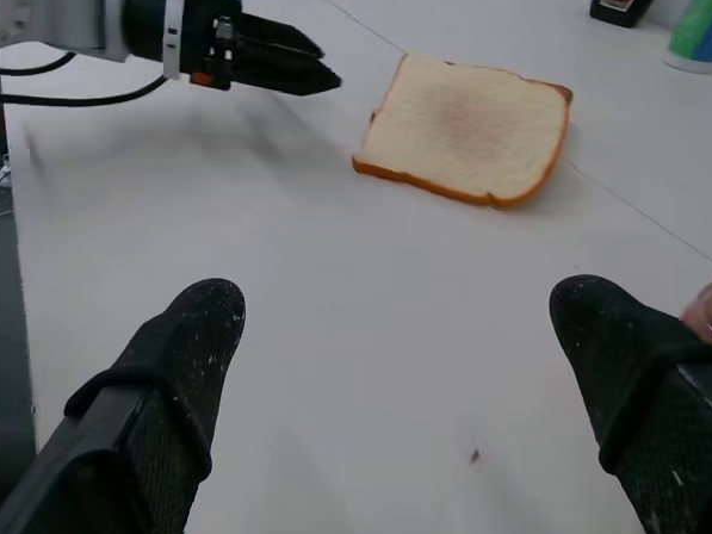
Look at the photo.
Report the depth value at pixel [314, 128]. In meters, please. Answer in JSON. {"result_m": 0.392}
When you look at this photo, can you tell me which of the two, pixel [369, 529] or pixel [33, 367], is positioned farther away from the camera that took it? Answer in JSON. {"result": "pixel [33, 367]"}
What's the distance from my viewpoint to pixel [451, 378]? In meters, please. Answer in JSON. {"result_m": 0.235}
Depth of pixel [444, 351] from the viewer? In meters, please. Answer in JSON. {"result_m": 0.246}
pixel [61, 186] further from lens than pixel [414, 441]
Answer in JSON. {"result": true}
